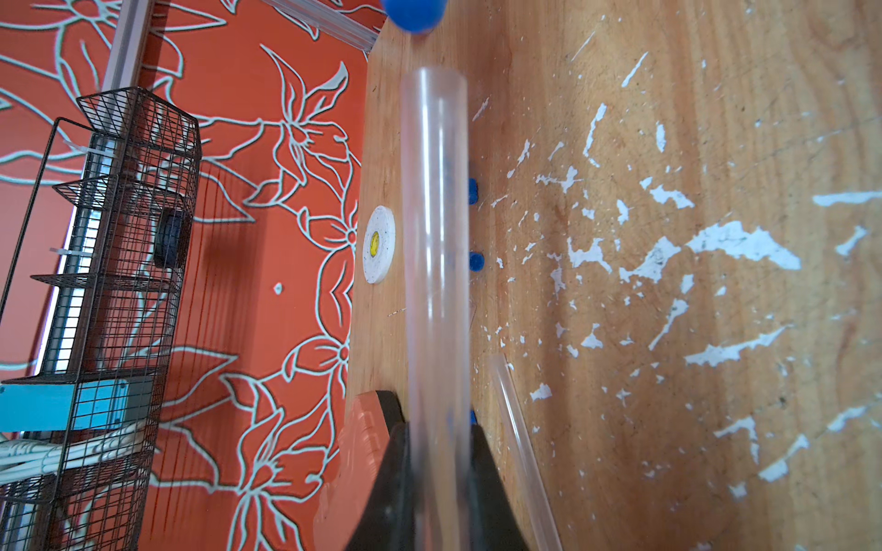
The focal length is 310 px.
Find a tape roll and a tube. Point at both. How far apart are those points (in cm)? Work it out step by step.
Tape roll: at (378, 247), depth ≈ 50.3 cm
Tube: at (512, 418), depth ≈ 23.5 cm
Offset across the image ≈ 21.2 cm
Depth offset = 50.3 - 23.5 = 26.8 cm
Total distance = √(offset across the image² + depth offset²) = √(21.2² + 26.8²) = 34.2 cm
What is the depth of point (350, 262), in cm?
68.0
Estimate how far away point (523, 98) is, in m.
0.262
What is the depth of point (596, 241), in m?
0.193
